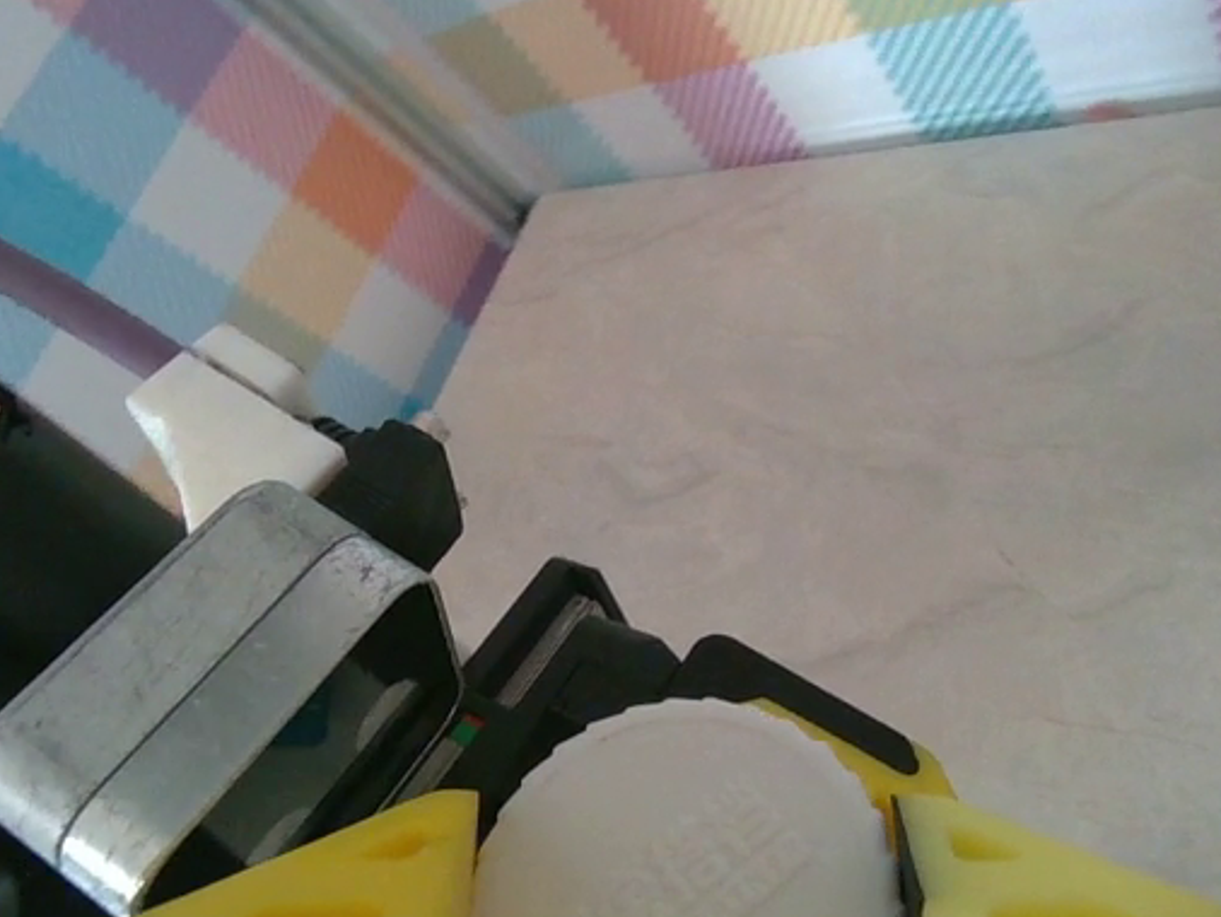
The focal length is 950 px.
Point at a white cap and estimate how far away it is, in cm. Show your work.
Position in the image: (686, 886)
Edge pixels: (476, 884), (894, 884)
Span in pixels = 894 − 476 = 418 px
True span ≈ 3.7 cm
Distance = focal length × true span / span in pixels = 950 × 3.7 / 418 = 8.4 cm
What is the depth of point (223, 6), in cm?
70.0
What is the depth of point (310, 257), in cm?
77.4
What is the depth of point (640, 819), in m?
0.087
